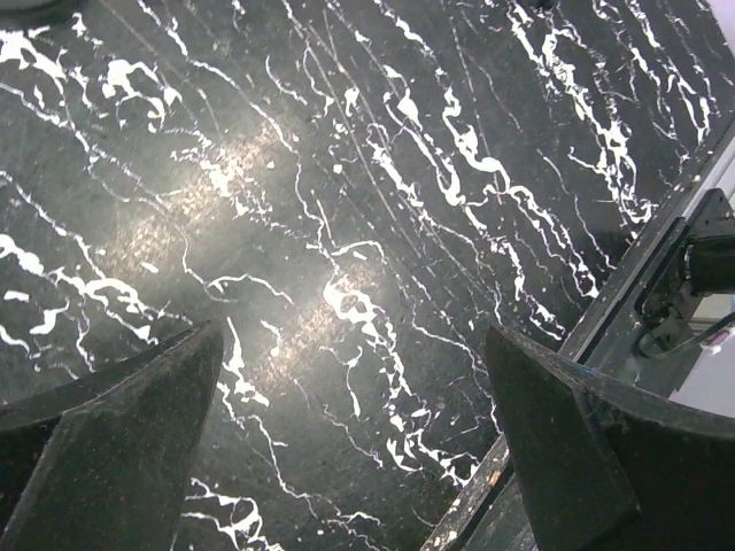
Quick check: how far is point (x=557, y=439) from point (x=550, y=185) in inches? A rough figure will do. 14 in
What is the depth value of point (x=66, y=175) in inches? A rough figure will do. 10 in
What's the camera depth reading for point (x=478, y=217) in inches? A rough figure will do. 15 in
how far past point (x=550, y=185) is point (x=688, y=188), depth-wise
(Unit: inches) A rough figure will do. 3 in
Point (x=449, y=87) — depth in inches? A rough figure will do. 14 in
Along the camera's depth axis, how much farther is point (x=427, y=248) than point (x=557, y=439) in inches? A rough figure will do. 10 in
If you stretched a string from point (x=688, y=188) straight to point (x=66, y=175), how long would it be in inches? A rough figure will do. 23 in
